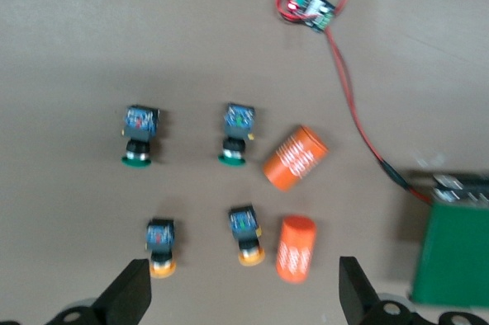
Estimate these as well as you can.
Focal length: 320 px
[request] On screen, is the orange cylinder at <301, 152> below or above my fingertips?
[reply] Above.
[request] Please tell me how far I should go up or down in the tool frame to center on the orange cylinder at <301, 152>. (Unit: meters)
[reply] 0.031 m up.
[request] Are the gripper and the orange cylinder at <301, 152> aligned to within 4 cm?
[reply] No.
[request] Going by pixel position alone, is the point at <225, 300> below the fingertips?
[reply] Yes.
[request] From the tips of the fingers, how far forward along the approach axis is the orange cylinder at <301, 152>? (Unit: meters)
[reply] 0.238 m.
